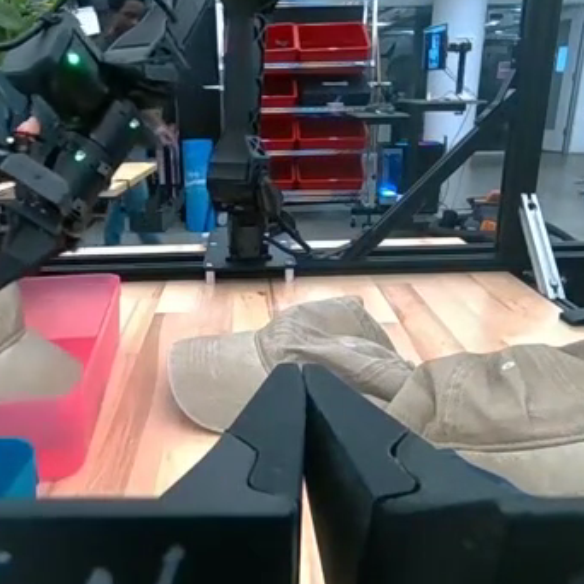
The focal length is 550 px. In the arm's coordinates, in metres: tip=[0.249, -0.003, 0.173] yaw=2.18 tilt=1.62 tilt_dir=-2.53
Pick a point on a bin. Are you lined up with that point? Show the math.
Bin: at (89, 395)
Spot straight below the gripper: below the picture
Gap right in the picture ≈ -0.128 m
Gap up in the picture ≈ 0.255 m
Picture right, in the arm's axes = (cos(yaw), sin(yaw)) = (cos(2.18), sin(2.18)) = (-0.572, 0.820)
Picture up, in the arm's axes = (-sin(yaw), cos(yaw)) = (-0.820, -0.572)
Move = gap right × picture right + gap up × picture up = -0.128 × (-0.572, 0.820) + 0.255 × (-0.820, -0.572) = (-0.136, -0.251) m
Goal = tip + move = (0.249, -0.003) + (-0.136, -0.251) = (0.113, -0.254) m
Distance to move = √((-0.136)² + (-0.251)²) = 0.285 m
Lined up (within 0.02 m)? 0.285 ≥ 0.02, so no
